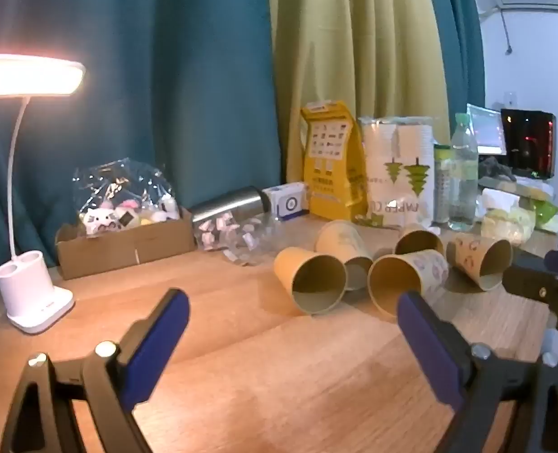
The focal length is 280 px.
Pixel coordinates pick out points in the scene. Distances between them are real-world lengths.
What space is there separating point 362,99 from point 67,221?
0.784 m

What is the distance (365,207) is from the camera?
1.908ft

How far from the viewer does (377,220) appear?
532 millimetres

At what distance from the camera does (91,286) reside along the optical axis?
35.0cm

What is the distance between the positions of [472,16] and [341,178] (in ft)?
5.419

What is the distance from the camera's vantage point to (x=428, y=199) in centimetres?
47.4

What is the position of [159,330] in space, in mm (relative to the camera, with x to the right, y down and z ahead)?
(-42, 37, 87)

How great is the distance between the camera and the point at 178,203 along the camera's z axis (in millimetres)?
534

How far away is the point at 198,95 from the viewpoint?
18.54 inches

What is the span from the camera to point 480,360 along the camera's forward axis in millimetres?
59

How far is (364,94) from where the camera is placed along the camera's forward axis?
696mm

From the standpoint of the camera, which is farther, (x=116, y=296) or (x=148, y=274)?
(x=148, y=274)

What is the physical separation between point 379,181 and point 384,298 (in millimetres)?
283

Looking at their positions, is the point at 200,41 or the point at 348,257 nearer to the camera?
the point at 348,257

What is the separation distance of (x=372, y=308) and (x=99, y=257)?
416mm

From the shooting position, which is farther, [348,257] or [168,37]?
[168,37]

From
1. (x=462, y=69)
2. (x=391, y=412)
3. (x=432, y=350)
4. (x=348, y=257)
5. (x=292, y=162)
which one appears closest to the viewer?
(x=432, y=350)

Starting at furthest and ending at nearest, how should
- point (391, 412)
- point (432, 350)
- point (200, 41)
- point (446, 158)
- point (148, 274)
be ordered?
point (446, 158), point (200, 41), point (148, 274), point (391, 412), point (432, 350)

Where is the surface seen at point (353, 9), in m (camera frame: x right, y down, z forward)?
(0.209, -0.629, 0.597)

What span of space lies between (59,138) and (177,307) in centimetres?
48.3

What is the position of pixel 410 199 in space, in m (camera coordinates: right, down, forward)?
(0.249, -0.050, 0.484)

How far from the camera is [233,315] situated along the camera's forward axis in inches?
11.84

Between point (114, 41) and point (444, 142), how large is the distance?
108.9 cm
